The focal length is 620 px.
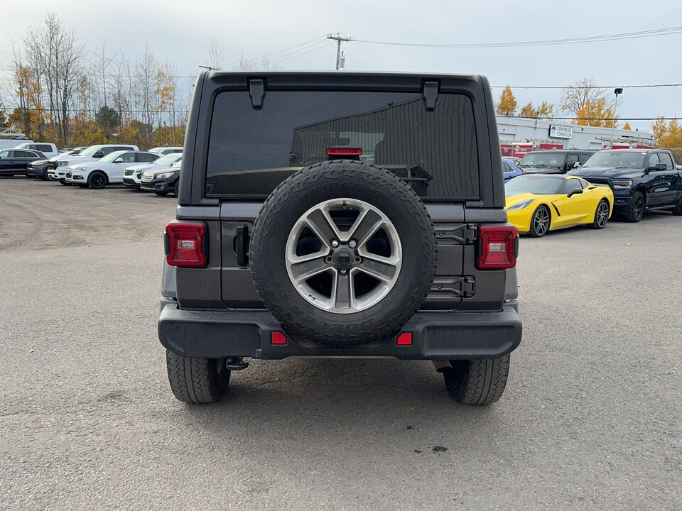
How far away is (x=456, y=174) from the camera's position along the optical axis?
3.45 m

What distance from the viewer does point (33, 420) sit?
3.76 meters

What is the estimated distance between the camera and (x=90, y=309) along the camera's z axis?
649 centimetres

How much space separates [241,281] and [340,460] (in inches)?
43.6

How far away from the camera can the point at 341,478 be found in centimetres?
312

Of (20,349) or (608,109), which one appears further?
(608,109)

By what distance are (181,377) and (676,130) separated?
72069 mm

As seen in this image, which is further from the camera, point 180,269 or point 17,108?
point 17,108

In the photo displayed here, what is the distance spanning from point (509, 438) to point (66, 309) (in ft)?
15.9

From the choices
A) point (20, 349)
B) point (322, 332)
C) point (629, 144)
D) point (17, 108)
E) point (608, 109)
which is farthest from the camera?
point (608, 109)

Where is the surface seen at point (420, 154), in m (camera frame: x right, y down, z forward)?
(0.45, -0.57, 3.45)

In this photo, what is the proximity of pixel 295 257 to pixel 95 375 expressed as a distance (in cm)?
231

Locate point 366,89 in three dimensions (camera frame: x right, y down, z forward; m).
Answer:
(0.14, -0.93, 3.46)

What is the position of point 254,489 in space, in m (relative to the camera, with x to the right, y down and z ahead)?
(-0.42, 1.14, 3.01)

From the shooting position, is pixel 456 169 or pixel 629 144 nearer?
pixel 456 169

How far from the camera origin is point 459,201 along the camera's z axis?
3438 millimetres

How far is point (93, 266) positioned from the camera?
29.8ft

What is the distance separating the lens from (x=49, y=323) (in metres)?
5.95

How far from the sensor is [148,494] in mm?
2939

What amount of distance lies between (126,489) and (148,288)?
15.9 feet

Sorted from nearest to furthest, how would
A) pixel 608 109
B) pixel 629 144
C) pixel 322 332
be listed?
pixel 322 332 → pixel 629 144 → pixel 608 109

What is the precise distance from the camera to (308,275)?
3.11 metres

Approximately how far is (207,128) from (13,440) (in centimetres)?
208
